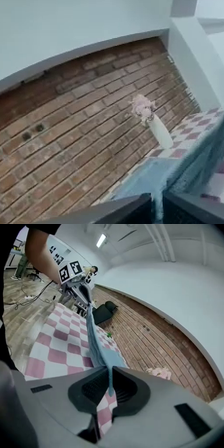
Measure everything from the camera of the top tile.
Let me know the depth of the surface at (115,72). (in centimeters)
91.1cm
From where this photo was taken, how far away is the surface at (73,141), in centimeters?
73.5cm
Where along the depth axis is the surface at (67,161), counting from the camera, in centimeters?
70.4cm
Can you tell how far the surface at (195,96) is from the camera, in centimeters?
110.8cm
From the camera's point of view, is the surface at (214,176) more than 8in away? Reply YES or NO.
YES
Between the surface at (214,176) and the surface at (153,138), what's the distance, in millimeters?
557mm
